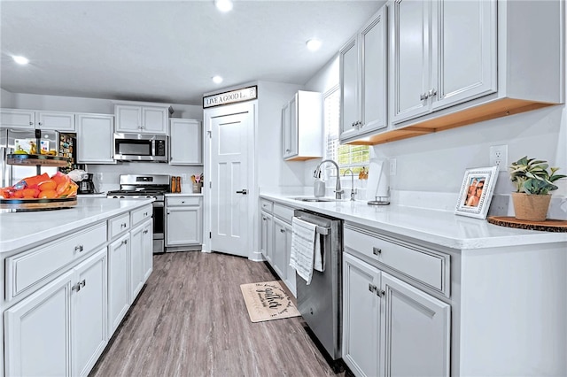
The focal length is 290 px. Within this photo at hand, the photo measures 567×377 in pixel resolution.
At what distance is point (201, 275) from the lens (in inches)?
135

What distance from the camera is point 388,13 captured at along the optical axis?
182cm

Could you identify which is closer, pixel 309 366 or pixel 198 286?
pixel 309 366

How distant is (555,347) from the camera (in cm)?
104

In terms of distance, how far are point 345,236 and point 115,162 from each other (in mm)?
4453

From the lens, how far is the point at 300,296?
2.25 metres

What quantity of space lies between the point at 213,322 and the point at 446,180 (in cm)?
195

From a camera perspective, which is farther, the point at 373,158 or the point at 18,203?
the point at 373,158

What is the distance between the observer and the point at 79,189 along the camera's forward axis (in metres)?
4.68

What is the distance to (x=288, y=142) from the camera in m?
3.89

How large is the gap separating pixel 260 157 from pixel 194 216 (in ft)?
5.06

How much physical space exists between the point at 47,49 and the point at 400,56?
11.8 feet

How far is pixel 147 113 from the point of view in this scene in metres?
4.77

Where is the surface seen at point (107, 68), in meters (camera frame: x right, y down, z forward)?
(-2.20, -1.50, 3.67)

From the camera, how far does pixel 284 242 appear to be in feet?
9.29

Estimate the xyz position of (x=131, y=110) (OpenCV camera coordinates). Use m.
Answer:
(-2.44, -1.26, 4.70)

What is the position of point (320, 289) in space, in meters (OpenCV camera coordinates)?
(0.23, 0.65, 1.87)

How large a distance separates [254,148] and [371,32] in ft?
8.00

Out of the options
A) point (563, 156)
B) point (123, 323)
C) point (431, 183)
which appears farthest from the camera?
point (123, 323)

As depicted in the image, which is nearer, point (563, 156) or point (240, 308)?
point (563, 156)

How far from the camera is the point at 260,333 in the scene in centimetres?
214

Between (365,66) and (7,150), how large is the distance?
509 centimetres

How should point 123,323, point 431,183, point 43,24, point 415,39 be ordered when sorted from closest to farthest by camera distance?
point 415,39
point 431,183
point 123,323
point 43,24
